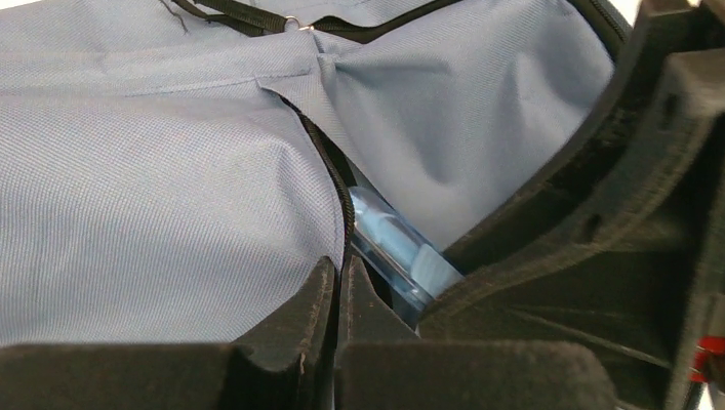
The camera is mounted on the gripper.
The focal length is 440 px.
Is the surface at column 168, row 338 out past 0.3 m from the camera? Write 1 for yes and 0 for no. 0
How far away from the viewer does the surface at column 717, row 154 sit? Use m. The depth is 0.084 m.
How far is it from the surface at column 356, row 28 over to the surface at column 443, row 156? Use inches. 3.5 in
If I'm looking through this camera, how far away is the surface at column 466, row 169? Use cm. Around 25.4 cm.
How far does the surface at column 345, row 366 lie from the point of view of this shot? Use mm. I'd estimate 33 mm.
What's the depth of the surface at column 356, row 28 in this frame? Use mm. I'd say 255 mm.
